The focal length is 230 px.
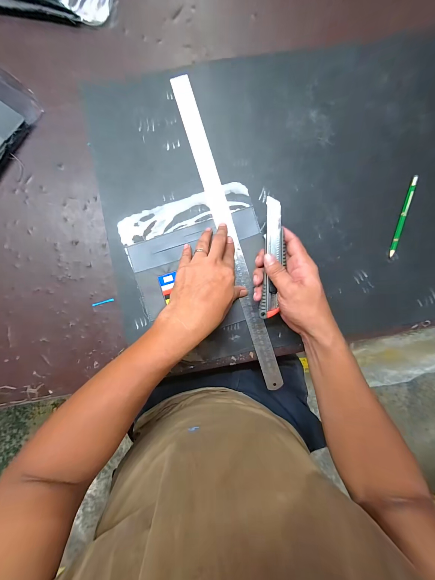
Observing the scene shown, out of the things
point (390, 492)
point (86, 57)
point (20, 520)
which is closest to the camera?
point (20, 520)

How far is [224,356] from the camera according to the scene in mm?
389

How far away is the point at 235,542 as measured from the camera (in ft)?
0.669

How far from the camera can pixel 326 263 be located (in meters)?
0.389

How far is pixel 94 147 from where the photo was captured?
0.374m

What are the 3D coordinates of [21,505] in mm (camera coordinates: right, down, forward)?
(-183, 201, 215)

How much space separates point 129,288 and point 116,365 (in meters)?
0.139

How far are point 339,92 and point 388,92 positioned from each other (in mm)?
85

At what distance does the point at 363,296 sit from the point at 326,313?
137 mm

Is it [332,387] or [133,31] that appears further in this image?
[133,31]

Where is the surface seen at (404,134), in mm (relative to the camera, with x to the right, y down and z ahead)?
(311, -259, 384)

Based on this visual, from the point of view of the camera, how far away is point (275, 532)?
220 mm

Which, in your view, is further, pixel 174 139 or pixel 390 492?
pixel 174 139

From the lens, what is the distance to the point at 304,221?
0.385m

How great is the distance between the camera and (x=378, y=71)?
396 millimetres

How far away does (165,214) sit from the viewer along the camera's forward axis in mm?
377

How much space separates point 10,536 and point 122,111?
52.6cm

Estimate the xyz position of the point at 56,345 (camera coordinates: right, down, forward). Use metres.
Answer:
(-0.266, 0.092, 0.382)

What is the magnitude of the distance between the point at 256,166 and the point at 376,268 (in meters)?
0.262

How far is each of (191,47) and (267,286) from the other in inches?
16.44

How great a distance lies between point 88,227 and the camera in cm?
37.7

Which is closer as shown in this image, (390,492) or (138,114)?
(390,492)

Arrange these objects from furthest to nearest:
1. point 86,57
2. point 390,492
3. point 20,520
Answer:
point 86,57 → point 390,492 → point 20,520
